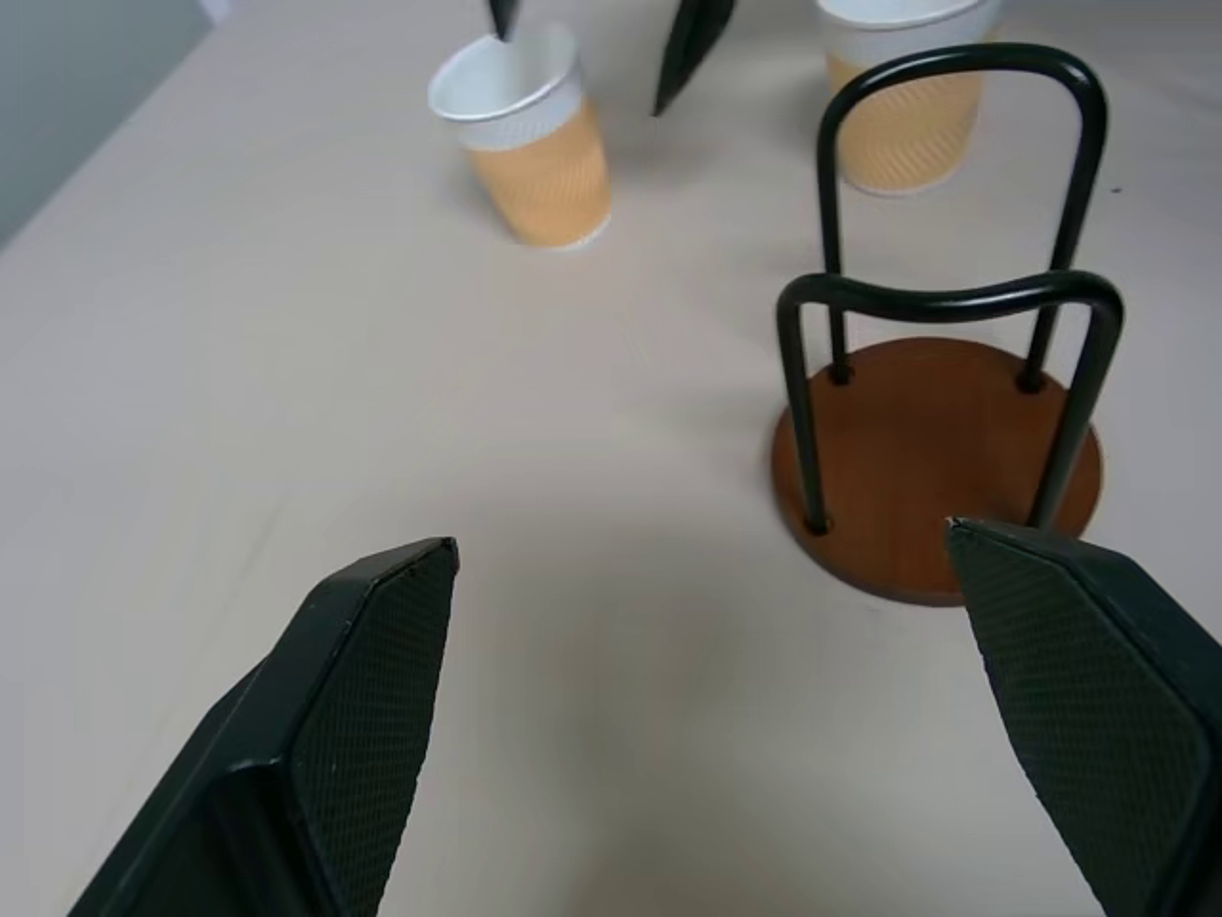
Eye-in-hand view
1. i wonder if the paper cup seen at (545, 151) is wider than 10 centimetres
No.
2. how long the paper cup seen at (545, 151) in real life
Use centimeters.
10.0
